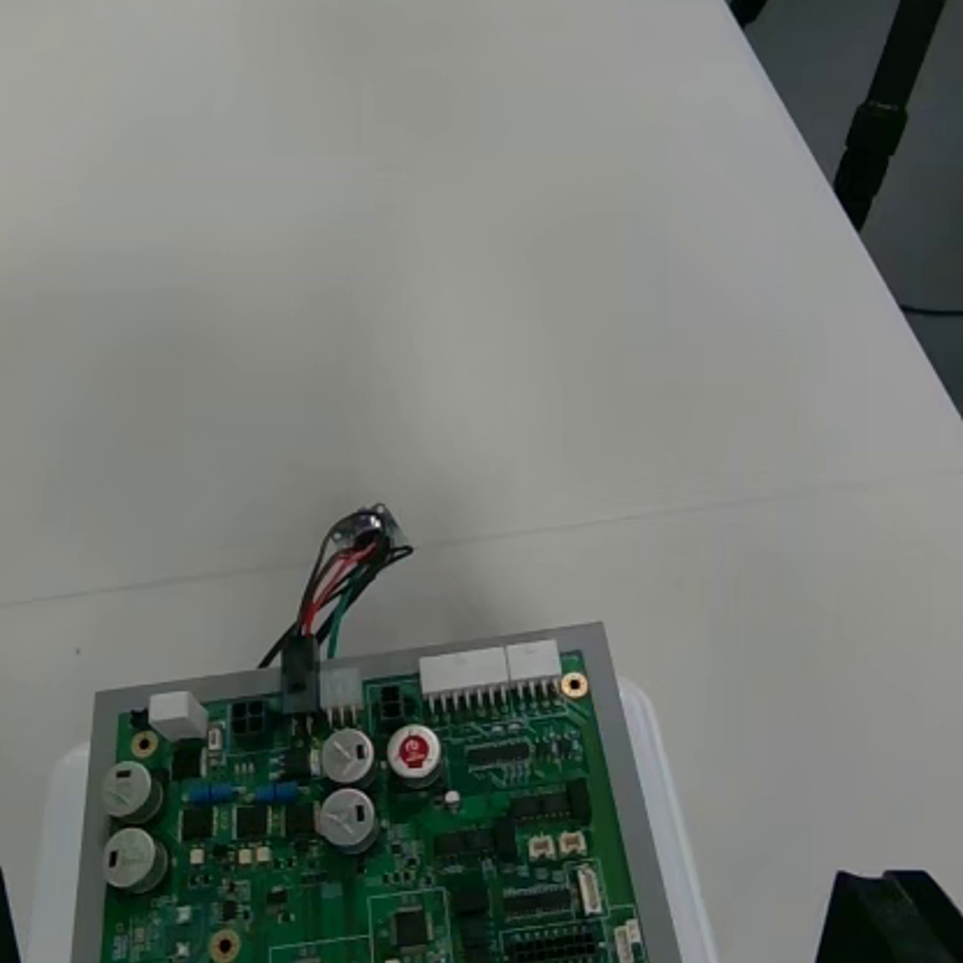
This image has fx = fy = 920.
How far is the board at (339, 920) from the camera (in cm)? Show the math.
Real size ≈ 17.2 cm
Edge pixels: (100, 952), (629, 883)
Size in pixels = √((629 − 100)² + (952 − 883)²) = 533 px
Depth = focal length × real size / size in pixels = 920 × 17.2 / 533 = 29.7 cm
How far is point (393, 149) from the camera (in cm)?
76.2
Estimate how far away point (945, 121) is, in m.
1.96
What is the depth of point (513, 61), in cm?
81.7
